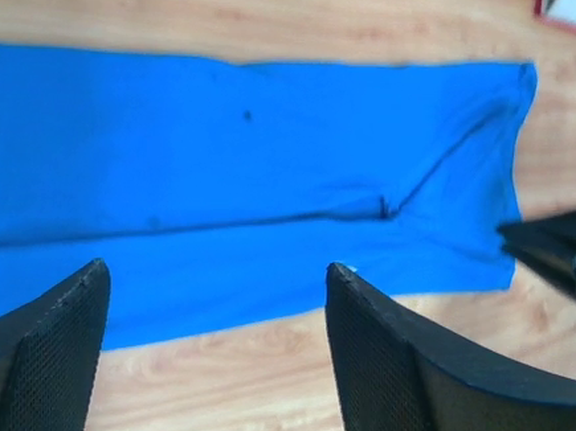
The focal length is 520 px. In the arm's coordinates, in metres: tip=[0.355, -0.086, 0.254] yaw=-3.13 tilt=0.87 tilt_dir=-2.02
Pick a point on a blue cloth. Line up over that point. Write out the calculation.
Blue cloth: at (217, 180)
Going straight down, the gripper lands at: (60, 200)
Gap right in the picture ~ 0.123 m
Gap up in the picture ~ 0.011 m
Picture right, in the arm's axes = (cos(yaw), sin(yaw)) = (cos(-3.13), sin(-3.13)) = (-1.000, -0.012)
Picture up, in the arm's axes = (-sin(yaw), cos(yaw)) = (0.012, -1.000)
Move = gap right * picture right + gap up * picture up = 0.123 * (-1.000, -0.012) + 0.011 * (0.012, -1.000) = (-0.123, -0.012) m
New position = tip + move = (0.355, -0.086) + (-0.123, -0.012) = (0.232, -0.098) m
Distance to move = sqrt((-0.123)**2 + (-0.012)**2) = 0.124 m
Lined up already (within 0.02 m)? 0.124 >= 0.02, so no
